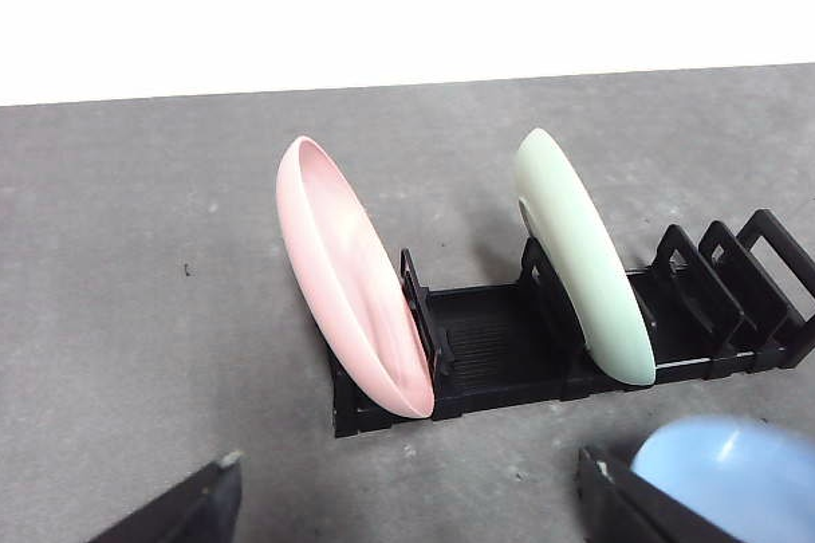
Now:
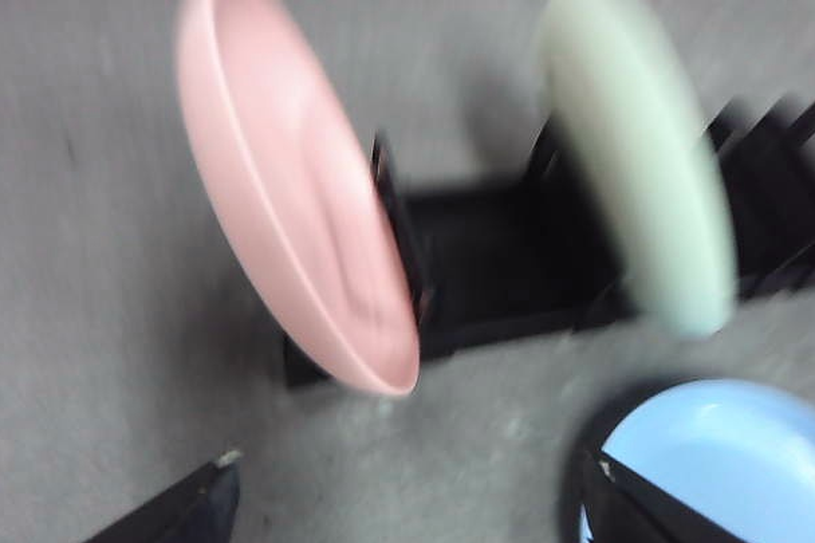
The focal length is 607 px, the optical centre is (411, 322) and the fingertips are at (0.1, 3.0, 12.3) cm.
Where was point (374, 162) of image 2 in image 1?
[401, 270]
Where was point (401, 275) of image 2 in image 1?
[421, 350]
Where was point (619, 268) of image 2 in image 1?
[581, 341]
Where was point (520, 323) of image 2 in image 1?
[516, 390]
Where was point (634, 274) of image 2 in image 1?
[588, 342]
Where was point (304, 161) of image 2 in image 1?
[353, 271]
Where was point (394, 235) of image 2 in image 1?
[415, 322]
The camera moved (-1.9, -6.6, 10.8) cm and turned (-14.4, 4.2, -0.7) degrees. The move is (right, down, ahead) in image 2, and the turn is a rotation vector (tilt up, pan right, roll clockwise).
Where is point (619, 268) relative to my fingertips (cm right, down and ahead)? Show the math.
In image 1: (581, 341)
Lens distortion: small
Without the rotation = (581, 341) rotated by (14.4, -4.2, 0.7) degrees = (538, 189)
Parallax in x = 538 − 619 = -81 px
Pixels from centre = 538 − 411 = 127 px
Depth = (focal length × move right − pixels from centre × move ahead) / parallax = (607 × (-1.9) − 127 × 10.8) / (-81) = (-1153.3 − 1371.6) / (-81) = -2524.9 / (-81) = 31.2 cm
Right of the camera = (x − centre x) × depth / focal length = (619 − 411) × 31.2 / 607 = 10.7 cm
Down from the camera = (y − centre y) × depth / focal length = (268 − 322) × 31.2 / 607 = -2.8 cm
Offset = (right, down, depth) − fingertips = (10.7, -2.8, 31.2) − (0.1, 3.0, 12.3) = (10.6, -5.8, 18.9) cm
Between the fingers? no
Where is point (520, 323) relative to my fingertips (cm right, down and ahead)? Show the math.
In image 1: (516, 390)
Lens distortion: small
Without the rotation = (516, 390) rotated by (14.4, -4.2, 0.7) degrees = (471, 238)
Parallax in y = 238 − 323 = -85 px
Pixels from centre = 238 − 322 = -84 px
Depth = (focal length × move down − pixels from centre × move ahead) / parallax = (607 × (-6.6) − (-84) × 10.8) / (-85) = (-4006.2 − (-907.2)) / (-85) = -3099 / (-85) = 36.5 cm
Right of the camera = (x − centre x) × depth / focal length = (520 − 411) × 36.5 / 607 = 6.6 cm
Down from the camera = (y − centre y) × depth / focal length = (323 − 322) × 36.5 / 607 = 0.1 cm
Offset = (right, down, depth) − fingertips = (6.6, 0.1, 36.5) − (0.1, 3.0, 12.3) = (6.5, -2.9, 24.2) cm
Between the fingers? no
